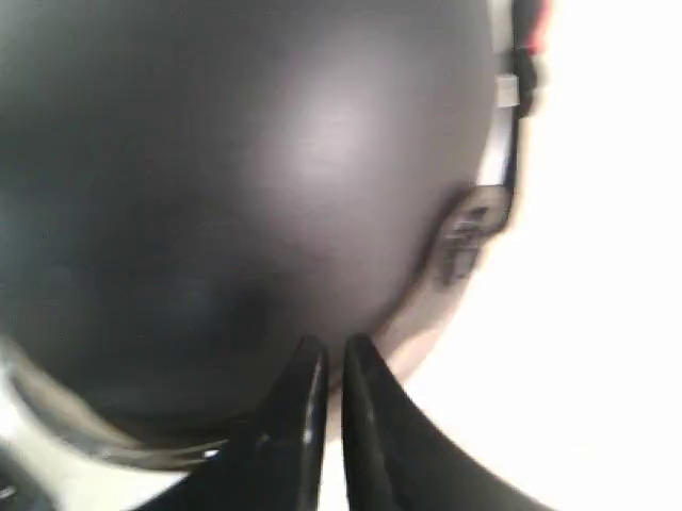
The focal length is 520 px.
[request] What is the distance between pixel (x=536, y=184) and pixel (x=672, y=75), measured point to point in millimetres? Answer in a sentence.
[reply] Between pixel (x=536, y=184) and pixel (x=672, y=75), the distance is 145 mm.
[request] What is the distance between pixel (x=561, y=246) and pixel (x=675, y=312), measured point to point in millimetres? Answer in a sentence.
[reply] Between pixel (x=561, y=246) and pixel (x=675, y=312), the distance is 100 mm.
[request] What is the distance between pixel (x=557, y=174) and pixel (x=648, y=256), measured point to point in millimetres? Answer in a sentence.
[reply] Between pixel (x=557, y=174) and pixel (x=648, y=256), the distance is 109 mm.
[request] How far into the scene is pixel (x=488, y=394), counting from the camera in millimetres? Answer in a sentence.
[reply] In this image, the depth of pixel (x=488, y=394) is roughly 435 mm.
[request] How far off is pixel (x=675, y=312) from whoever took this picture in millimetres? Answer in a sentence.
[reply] The range from the camera to pixel (x=675, y=312) is 419 mm.
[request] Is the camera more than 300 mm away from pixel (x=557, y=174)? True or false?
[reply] True.
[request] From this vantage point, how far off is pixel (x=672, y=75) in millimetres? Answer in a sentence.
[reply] The distance from the camera to pixel (x=672, y=75) is 464 mm.
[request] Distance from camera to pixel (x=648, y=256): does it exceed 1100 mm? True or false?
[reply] False.
